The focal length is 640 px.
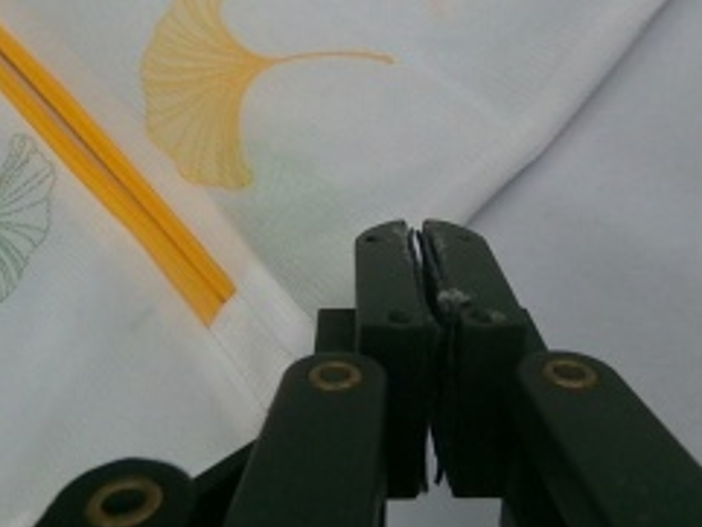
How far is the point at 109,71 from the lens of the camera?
0.601ft

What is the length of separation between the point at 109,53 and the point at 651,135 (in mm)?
148

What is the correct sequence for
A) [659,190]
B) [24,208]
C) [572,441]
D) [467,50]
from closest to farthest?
[572,441], [659,190], [467,50], [24,208]

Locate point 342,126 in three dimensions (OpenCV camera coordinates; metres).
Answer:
(-0.002, -0.035, 0.162)

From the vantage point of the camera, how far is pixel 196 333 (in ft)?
0.501

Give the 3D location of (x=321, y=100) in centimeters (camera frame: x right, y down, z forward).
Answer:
(-0.7, -4.2, 16.4)

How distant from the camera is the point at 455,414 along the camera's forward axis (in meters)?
0.078

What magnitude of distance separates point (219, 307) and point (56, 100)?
0.280ft

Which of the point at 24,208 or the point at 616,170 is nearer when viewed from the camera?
the point at 616,170

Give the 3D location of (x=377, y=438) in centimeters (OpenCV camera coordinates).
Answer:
(0.3, 1.7, 6.3)

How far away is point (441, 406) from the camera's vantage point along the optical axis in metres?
0.082

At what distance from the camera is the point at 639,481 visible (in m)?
0.056

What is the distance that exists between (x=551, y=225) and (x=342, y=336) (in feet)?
0.231

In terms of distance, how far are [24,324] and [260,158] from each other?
78 mm

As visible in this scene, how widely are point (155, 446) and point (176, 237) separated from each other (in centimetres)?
5.2

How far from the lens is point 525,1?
15.4 cm

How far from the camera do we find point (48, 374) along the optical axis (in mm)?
166

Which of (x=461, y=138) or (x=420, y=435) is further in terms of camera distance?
(x=461, y=138)

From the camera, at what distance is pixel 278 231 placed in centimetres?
15.7

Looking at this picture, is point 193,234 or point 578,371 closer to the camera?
point 578,371

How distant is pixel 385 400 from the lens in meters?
0.069

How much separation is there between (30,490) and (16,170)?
8.9 centimetres

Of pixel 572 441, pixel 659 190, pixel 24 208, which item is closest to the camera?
pixel 572 441
